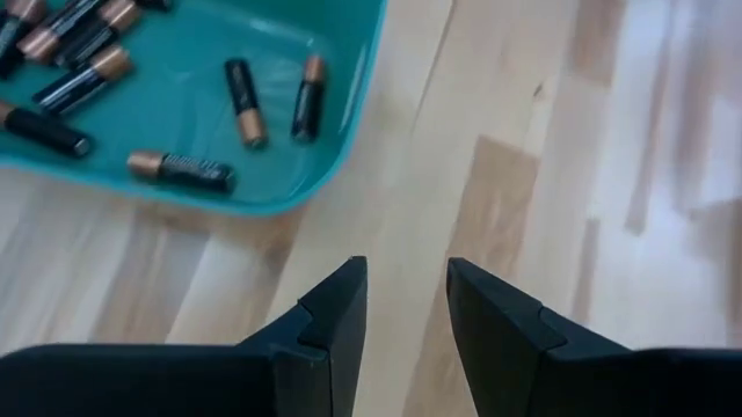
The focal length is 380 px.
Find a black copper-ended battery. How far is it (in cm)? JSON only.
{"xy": [251, 125], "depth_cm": 20.1}
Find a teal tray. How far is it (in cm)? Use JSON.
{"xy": [164, 111], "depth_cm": 20.4}
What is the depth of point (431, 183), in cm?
23.3
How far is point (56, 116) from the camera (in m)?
0.187
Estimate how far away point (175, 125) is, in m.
0.204
